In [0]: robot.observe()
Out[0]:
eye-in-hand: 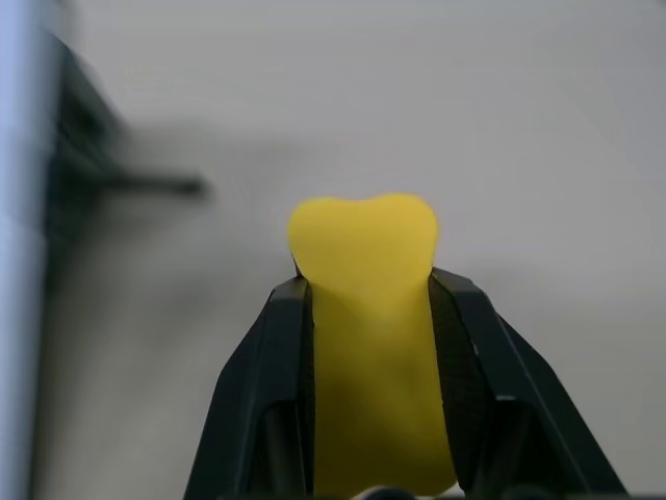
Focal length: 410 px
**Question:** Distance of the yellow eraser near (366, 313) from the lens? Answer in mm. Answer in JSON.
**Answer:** {"result_mm": 90}

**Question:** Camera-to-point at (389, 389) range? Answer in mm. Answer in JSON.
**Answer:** {"result_mm": 86}

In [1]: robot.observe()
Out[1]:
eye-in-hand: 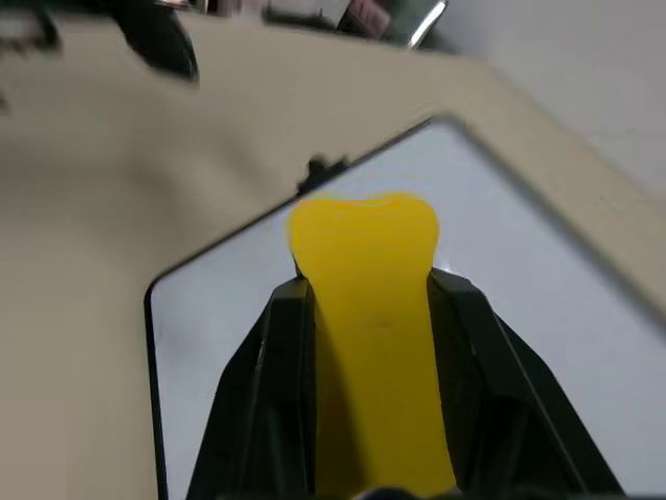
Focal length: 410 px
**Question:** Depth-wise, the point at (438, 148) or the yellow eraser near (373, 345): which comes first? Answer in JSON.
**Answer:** {"result": "yellow eraser near (373, 345)"}

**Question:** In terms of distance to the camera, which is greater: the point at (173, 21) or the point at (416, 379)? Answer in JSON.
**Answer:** {"result": "point at (173, 21)"}

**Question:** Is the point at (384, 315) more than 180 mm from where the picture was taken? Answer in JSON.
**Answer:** {"result": false}

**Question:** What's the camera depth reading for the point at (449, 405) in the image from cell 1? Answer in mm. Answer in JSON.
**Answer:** {"result_mm": 78}

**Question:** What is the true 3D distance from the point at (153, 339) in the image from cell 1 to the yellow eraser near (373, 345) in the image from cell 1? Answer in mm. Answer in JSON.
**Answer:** {"result_mm": 166}

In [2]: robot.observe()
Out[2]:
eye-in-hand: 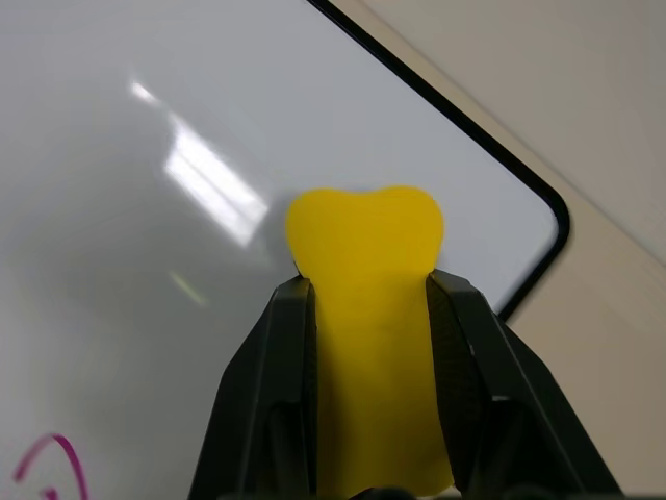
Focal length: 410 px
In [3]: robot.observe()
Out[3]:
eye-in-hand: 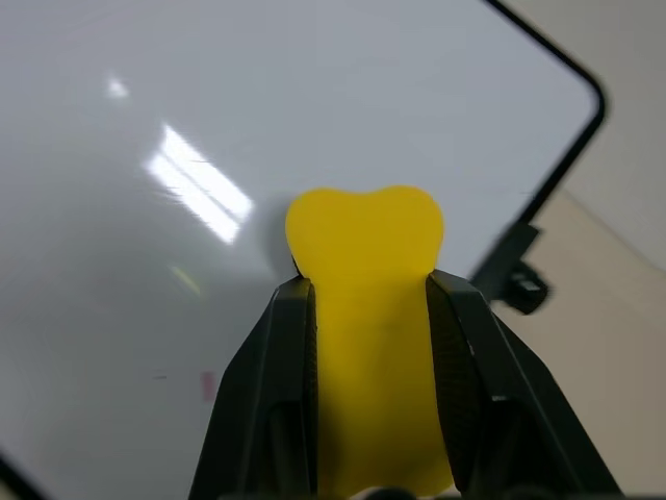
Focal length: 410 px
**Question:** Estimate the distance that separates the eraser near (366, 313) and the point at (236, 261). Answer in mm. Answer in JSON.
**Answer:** {"result_mm": 37}

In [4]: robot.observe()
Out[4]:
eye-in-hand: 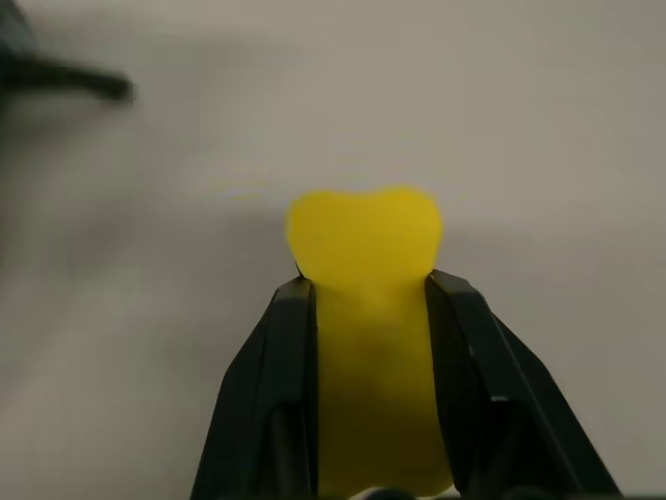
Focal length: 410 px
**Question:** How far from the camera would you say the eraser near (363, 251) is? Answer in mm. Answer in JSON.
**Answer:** {"result_mm": 95}

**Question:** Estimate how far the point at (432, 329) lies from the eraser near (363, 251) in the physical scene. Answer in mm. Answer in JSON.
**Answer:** {"result_mm": 23}

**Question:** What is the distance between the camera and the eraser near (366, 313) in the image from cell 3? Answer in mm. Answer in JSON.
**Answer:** {"result_mm": 94}

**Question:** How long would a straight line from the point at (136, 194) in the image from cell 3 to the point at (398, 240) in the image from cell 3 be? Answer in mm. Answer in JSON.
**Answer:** {"result_mm": 66}

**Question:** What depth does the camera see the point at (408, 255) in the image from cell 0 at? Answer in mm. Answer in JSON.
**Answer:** {"result_mm": 95}

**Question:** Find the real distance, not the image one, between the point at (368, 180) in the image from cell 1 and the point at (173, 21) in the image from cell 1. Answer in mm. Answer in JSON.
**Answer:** {"result_mm": 121}

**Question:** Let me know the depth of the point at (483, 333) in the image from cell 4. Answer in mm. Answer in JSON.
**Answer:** {"result_mm": 68}

